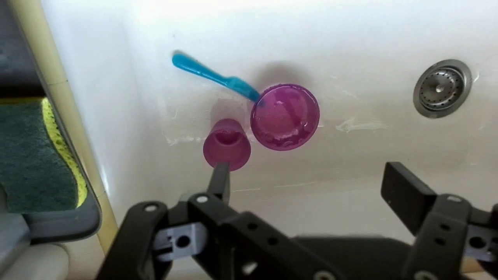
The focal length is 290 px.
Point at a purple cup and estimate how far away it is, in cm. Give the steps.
Pixel: (227, 146)
Edge pixels: (209, 133), (247, 160)
Apparent span = sqrt((247 - 209)**2 + (160 - 133)**2) = 47 px
Real span ~ 8.0 cm
Depth = focal length * real span / apparent span = 290 * 8.0 / 47 = 49.4 cm
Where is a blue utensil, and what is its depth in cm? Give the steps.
Pixel: (206, 74)
Edge pixels: (172, 56), (258, 96)
Apparent span = sqrt((258 - 172)**2 + (96 - 56)**2) = 95 px
Real span ~ 15.8 cm
Depth = focal length * real span / apparent span = 290 * 15.8 / 95 = 48.2 cm
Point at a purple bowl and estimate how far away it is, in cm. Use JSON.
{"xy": [285, 116], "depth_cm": 52.0}
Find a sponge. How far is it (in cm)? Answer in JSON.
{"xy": [35, 155], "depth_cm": 26.9}
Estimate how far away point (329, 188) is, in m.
0.581
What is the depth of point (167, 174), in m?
0.546
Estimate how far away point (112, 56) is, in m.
0.393
